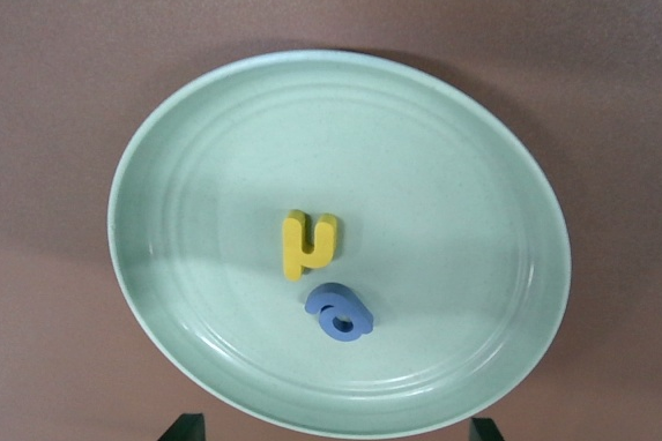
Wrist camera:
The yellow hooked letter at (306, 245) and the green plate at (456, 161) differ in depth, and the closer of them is the green plate.
